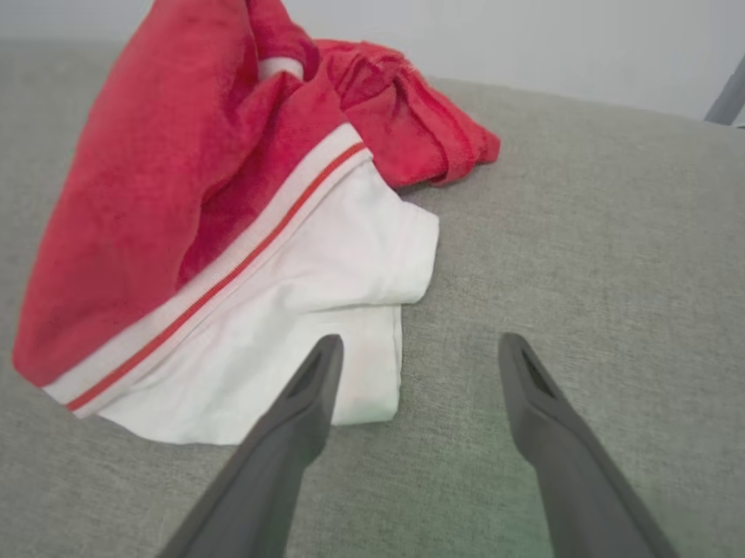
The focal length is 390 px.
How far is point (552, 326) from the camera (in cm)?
17.4
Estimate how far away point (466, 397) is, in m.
0.158
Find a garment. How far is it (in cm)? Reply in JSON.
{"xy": [237, 245], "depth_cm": 16.4}
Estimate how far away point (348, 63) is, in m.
0.191
